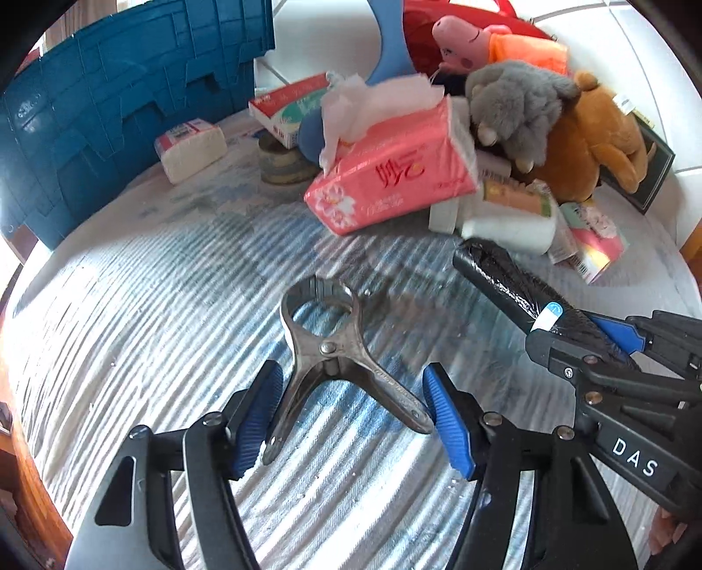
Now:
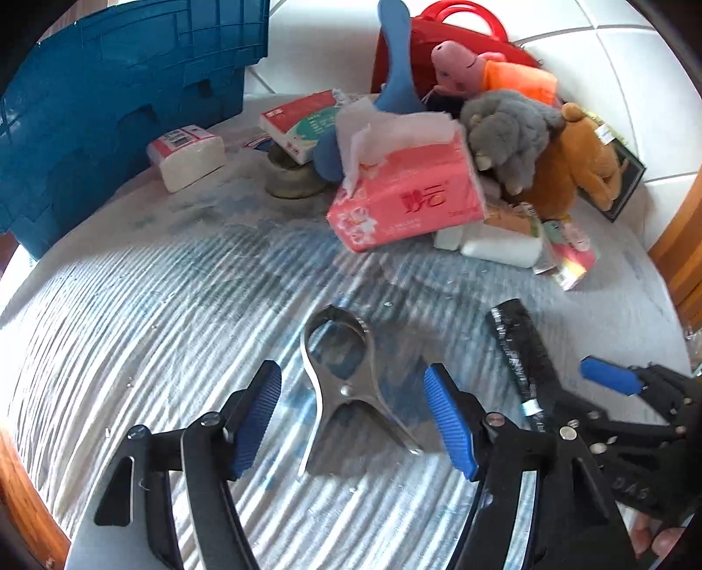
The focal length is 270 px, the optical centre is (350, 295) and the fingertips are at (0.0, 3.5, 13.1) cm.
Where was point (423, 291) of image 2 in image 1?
[411, 279]
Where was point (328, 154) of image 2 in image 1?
[313, 135]
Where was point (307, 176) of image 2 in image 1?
[297, 159]
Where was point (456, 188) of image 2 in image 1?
[435, 155]
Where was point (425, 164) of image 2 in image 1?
[404, 132]
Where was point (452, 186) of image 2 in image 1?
[430, 152]
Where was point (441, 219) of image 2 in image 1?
[425, 194]
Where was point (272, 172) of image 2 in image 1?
[262, 157]
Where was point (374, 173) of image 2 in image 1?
[352, 148]
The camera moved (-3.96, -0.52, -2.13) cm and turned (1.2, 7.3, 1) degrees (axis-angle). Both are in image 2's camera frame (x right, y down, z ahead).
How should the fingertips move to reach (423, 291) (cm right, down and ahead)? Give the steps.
In image 1: (411, 279)
Lens distortion: small
Without the rotation = (411, 279) rotated by (-1.2, -7.3, -1) degrees = (375, 284)
Parallax in x = 375 - 423 = -48 px
Pixels from centre = 375 - 350 = 25 px
Depth = (focal length · move right - pixels from centre · move ahead) / parallax = (270 · (-3.96) - 25 · (-2.13)) / (-48) = (-1069.2 - (-53.25)) / (-48) = -1015.95 / (-48) = 21.2 cm
Right of the camera = (x - centre x) · depth / focal length = (423 - 350) · 21.2 / 270 = 5.7 cm
Down from the camera = (y - centre y) · depth / focal length = (291 - 295) · 21.2 / 270 = -0.3 cm
From the fingertips = (right, down, depth) - fingertips = (5.7, -0.3, 21.2) - (0.0, 3.5, 13.1) = (5.7, -3.8, 8.1) cm
Between the fingers? no
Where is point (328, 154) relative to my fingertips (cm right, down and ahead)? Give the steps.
In image 1: (313, 135)
Lens distortion: too large to triangulate
Depth ≈ 21.9 cm
Right of the camera ≈ -2.0 cm
Down from the camera ≈ -12.7 cm
From the fingertips = (right, down, depth) - fingertips = (-2.0, -12.7, 21.9) - (0.0, 3.5, 13.1) = (-2.0, -16.2, 8.8) cm
Between the fingers? no
